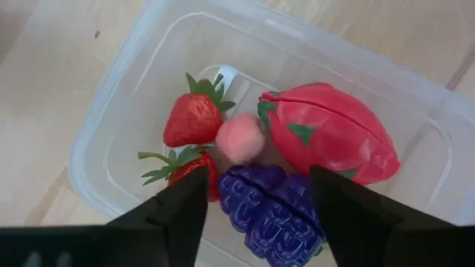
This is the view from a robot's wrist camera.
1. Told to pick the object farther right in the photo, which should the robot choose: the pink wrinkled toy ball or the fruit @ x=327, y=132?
the fruit
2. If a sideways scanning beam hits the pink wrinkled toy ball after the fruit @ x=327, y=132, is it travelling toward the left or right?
left
